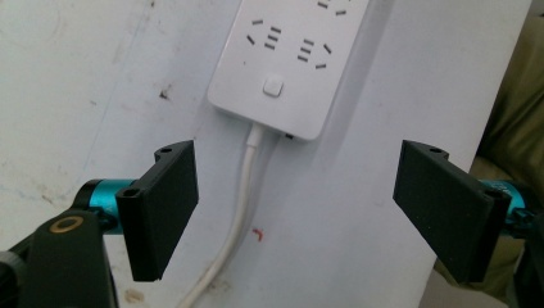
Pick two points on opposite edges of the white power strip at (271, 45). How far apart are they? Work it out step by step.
Actual size ≈ 8.5 cm
Edges: (231, 31), (341, 72)
Size in the image = sqrt((341 - 231)^2 + (72 - 31)^2) = 117 px
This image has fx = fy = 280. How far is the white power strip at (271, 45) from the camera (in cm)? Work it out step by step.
Distance from the camera = focal length * actual size / size in the image = 280 * 8.5 / 117 = 20.3 cm
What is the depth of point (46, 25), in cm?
22.5
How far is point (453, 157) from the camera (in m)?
0.230
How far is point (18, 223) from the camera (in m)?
0.224
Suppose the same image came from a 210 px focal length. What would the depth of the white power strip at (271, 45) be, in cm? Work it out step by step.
Distance from the camera = focal length * actual size / size in the image = 210 * 8.5 / 117 = 15.3 cm
